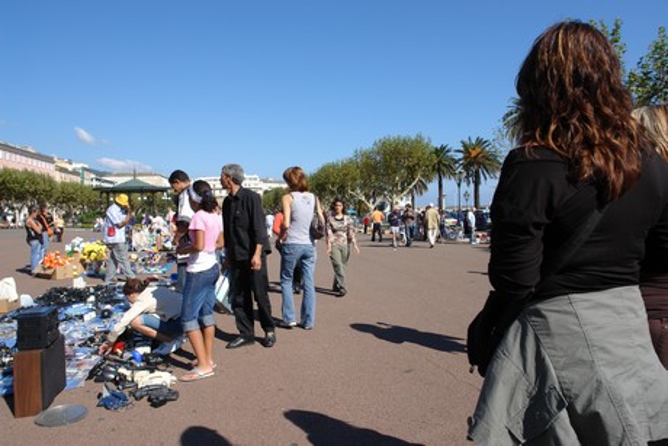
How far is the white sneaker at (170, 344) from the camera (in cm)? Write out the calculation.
Opposite edges: (152, 352), (185, 340)
Actual size parallel to the image plane ≈ 38.9 cm
Size in pixels = √((185 - 152)² + (352 - 340)²) = 35 px
Focal length ≈ 470 px
Depth = focal length × actual size / size in pixels = 470 × 38.9 / 35 = 522.4 cm
